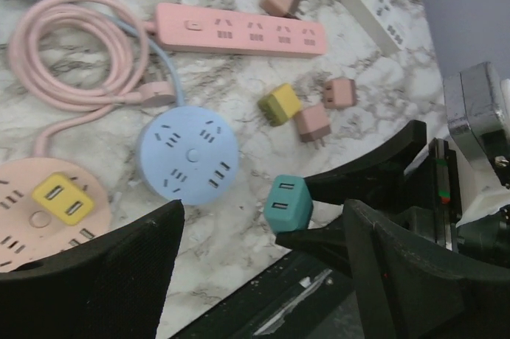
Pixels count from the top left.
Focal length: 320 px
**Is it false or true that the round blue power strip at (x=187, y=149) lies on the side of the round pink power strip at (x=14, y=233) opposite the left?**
True.

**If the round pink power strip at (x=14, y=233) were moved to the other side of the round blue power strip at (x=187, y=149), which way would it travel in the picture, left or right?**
Right.

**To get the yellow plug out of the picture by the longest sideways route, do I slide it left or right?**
Right.

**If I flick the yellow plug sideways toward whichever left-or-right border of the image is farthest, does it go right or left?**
Right.

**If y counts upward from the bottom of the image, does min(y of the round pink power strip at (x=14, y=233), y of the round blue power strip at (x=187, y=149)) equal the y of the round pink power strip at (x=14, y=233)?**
Yes.

